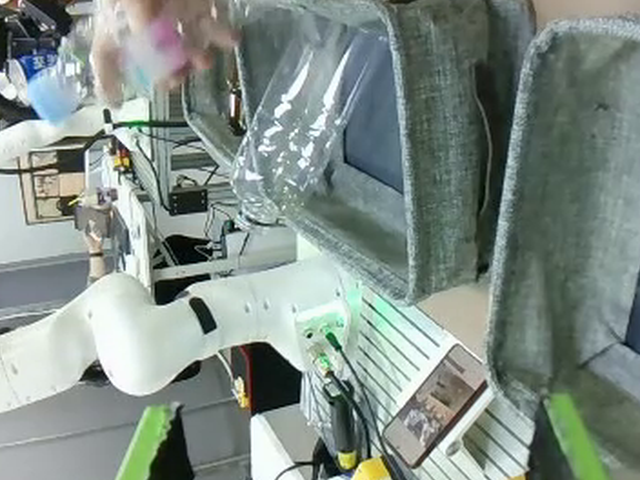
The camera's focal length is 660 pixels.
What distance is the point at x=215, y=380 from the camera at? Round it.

419 centimeters.

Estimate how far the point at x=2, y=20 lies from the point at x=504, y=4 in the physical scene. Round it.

52 centimeters.

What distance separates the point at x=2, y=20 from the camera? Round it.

63 centimeters.

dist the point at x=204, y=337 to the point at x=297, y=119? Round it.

48 centimeters.

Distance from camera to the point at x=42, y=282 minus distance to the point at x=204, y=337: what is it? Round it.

463 centimeters.

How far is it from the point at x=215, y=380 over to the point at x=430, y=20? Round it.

402 centimeters.

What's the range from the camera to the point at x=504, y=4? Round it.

42 centimeters.

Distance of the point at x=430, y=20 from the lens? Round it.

38 centimeters.

